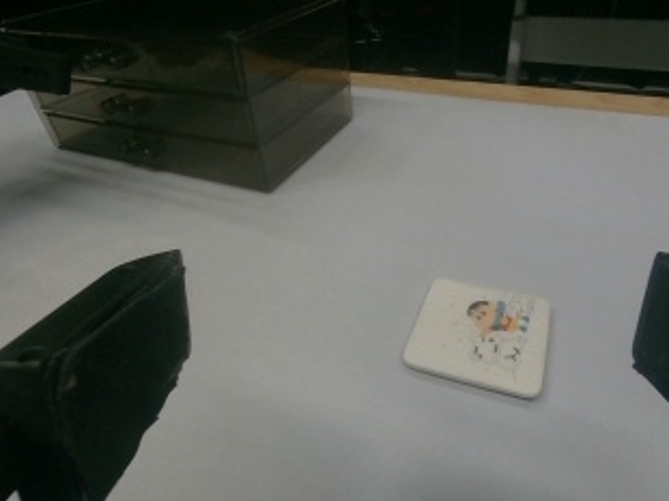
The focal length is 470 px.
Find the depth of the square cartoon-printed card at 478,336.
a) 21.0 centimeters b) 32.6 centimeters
a
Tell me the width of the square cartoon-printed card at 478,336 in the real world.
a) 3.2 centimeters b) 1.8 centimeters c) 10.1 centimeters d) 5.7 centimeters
d
